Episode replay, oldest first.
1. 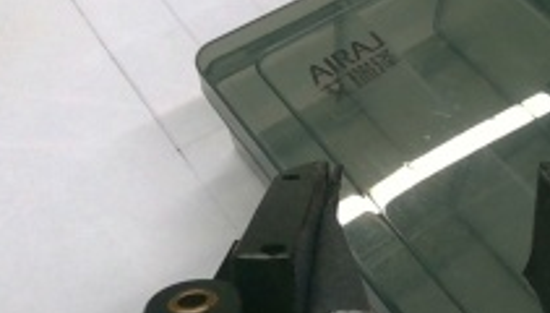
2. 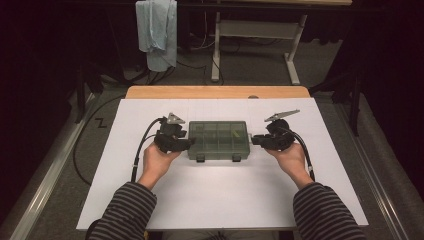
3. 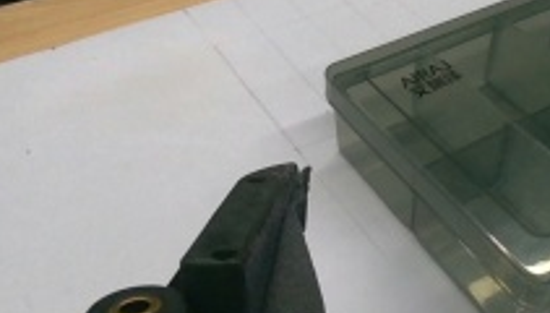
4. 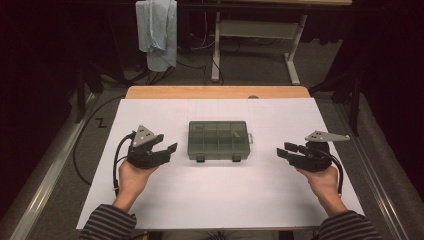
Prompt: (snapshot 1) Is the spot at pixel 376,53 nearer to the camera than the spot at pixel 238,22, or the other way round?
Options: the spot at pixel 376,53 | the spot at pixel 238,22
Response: the spot at pixel 376,53

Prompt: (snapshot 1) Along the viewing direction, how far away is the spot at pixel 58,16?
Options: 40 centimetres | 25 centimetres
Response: 25 centimetres

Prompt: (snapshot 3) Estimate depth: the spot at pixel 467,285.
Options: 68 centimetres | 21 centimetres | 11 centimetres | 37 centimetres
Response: 21 centimetres

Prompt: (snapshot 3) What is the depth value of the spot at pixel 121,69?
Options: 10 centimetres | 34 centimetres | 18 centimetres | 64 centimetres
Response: 34 centimetres

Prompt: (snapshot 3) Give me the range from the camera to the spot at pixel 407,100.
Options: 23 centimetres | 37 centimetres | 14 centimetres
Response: 23 centimetres

